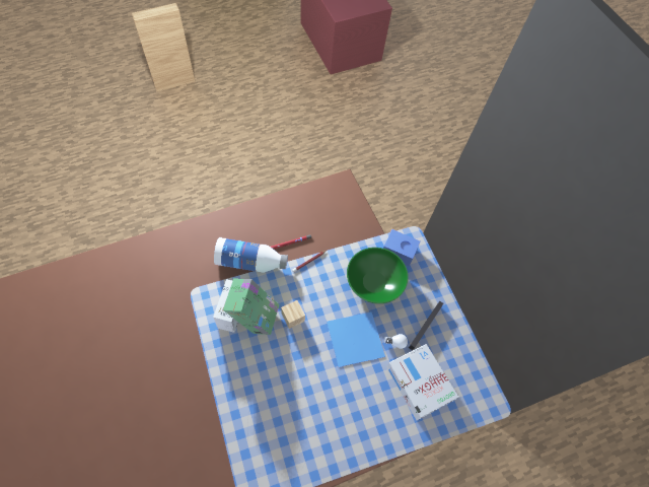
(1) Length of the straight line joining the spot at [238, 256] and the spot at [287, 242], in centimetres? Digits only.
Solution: 12.2
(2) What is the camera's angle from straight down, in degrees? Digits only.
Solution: 28
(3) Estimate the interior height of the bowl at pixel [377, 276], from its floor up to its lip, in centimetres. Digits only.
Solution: 3.9
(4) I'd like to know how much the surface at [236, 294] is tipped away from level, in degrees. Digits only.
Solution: 28
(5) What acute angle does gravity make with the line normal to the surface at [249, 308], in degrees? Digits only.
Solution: 62
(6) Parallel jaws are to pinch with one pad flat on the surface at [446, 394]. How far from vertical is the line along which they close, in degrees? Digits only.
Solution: 0
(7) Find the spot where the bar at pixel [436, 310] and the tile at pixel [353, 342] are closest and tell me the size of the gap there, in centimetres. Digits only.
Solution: 5.0
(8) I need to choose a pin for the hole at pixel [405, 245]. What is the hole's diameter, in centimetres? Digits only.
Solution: 2.3
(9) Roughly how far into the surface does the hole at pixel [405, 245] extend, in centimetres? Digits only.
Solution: 0.5
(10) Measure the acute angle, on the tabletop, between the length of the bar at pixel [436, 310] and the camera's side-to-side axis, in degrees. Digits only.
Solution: 54
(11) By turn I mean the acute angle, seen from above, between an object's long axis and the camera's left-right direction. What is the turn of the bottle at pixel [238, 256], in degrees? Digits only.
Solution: 8
